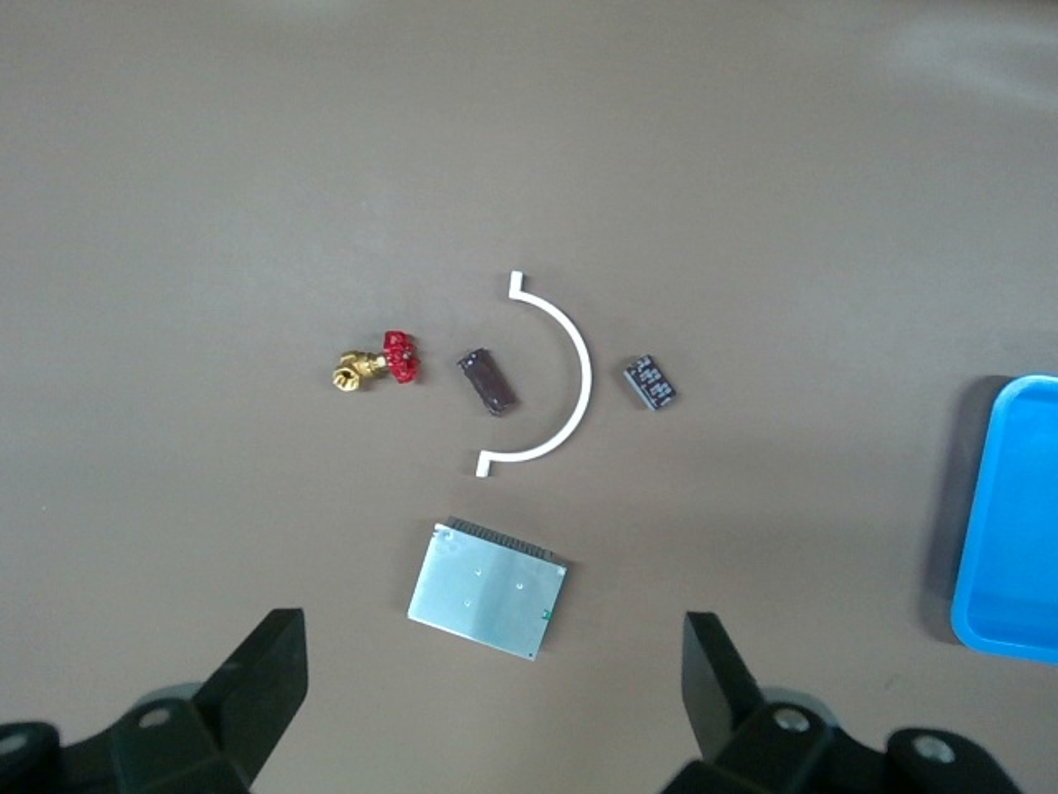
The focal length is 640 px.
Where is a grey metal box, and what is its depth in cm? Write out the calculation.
Location: (486, 588)
Edges: (423, 564), (553, 609)
Apparent size = √((553 - 423)² + (609 - 564)²) = 138 px
Actual size ≈ 13.0 cm
Distance from the camera = focal length · actual size / apparent size = 640 · 13.0 / 138 = 60.3 cm
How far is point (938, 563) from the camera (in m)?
0.62
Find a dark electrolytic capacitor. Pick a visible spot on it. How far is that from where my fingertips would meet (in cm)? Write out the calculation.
Where the fingertips would meet: pixel (494, 646), depth ≈ 16.4 cm
Dark electrolytic capacitor: pixel (483, 373), depth ≈ 61.2 cm
Ahead = object depth - fingertip depth = 61.2 - 16.4 = 44.8 cm
Right of the fingertips ≈ -3.8 cm
Down from the fingertips ≈ -9.2 cm
Total distance = √(ahead² + right² + down²) = √(44.8² + (-3.8)² + (-9.2)²) = 45.9 cm
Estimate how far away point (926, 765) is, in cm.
9.2
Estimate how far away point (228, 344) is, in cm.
64.1
